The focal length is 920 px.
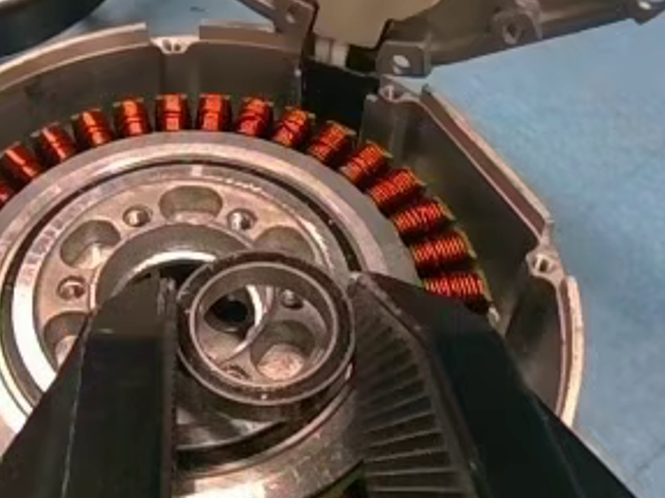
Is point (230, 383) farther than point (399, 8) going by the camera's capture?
No

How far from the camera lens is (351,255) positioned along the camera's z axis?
123 millimetres

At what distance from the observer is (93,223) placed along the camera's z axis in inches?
4.80

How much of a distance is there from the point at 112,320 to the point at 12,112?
6.4cm

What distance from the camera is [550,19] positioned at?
12.3 centimetres

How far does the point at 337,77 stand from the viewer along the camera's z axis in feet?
0.456

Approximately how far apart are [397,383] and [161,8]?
129 mm

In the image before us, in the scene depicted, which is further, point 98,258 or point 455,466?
point 98,258

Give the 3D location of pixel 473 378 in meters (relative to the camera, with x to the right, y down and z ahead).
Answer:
(0.012, 0.011, 0.081)

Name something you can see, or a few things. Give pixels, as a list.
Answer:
- small silver ring [246,304]

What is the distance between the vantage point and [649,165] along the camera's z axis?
0.577ft

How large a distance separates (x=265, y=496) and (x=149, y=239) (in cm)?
3.9

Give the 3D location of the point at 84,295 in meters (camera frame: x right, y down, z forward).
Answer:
(-0.032, 0.006, 0.115)

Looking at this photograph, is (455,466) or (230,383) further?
(230,383)

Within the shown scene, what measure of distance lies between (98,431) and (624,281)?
0.113m

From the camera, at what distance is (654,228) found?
0.168 meters

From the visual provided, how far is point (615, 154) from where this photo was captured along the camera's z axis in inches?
6.96

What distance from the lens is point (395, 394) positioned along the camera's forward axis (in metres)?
0.089
